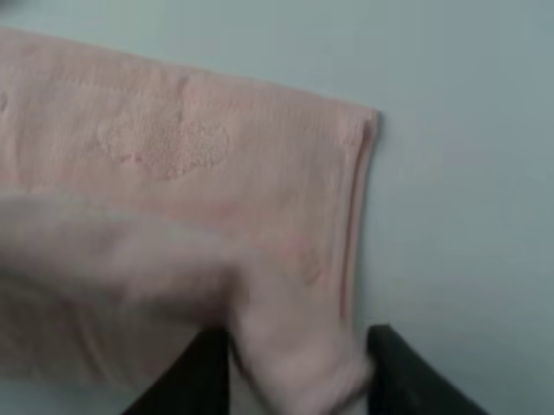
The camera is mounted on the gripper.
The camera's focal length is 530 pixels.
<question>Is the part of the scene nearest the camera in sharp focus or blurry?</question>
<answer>Blurry</answer>
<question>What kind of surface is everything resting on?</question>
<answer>It is a plain, smooth, pale blue-grey surface.</answer>
<question>Can you tell how far the pink towel near <174, 147> is from the camera? [cm] Roughly is fine. Answer in a sentence.</question>
<answer>From the lens, the pink towel near <174, 147> is about 21 cm away.</answer>
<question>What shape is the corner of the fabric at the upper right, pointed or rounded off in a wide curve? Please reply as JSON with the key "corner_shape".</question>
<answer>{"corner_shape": "pointed"}</answer>
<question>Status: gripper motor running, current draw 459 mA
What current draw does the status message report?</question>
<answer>The status message reports a current draw of 459 mA.</answer>
<question>From the viewpoint of this shot, is pixel <352, 238> under 10 cm away? Return a boolean.</question>
<answer>False</answer>
